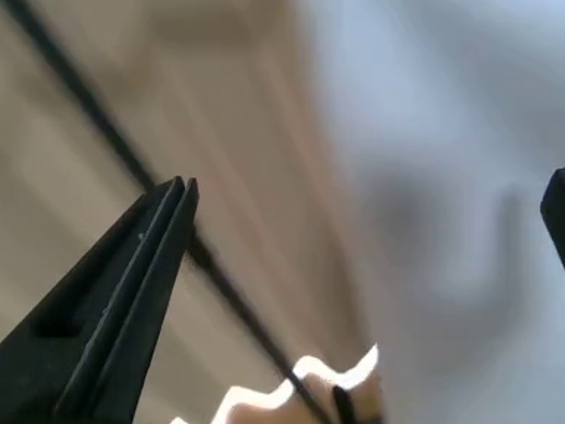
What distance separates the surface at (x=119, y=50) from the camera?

Around 53.9cm.

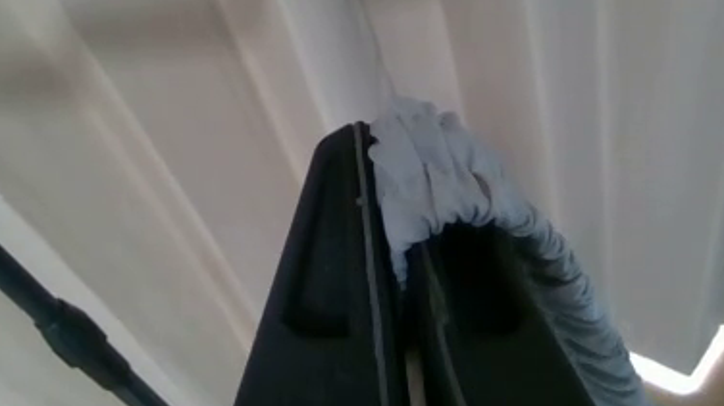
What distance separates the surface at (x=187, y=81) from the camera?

Around 50.9cm.

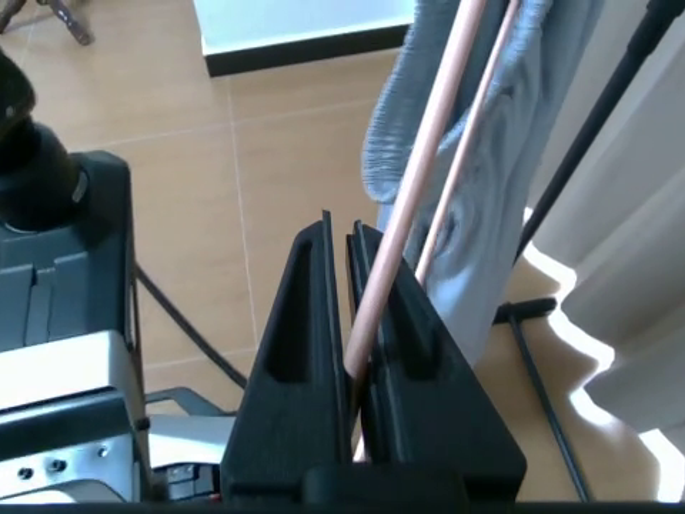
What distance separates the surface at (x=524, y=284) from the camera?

Around 115.5cm.

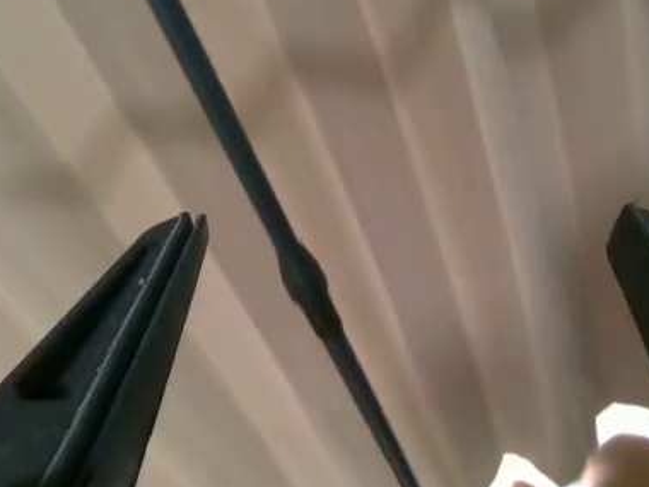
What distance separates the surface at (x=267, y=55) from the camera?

Around 54.2cm.

